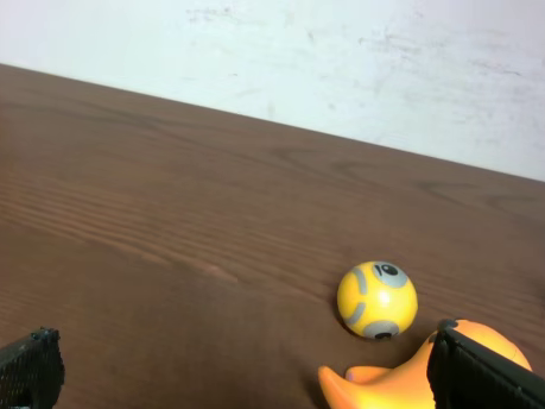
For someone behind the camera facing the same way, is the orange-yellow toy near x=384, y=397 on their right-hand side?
yes
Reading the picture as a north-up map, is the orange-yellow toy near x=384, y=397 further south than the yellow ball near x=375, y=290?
yes
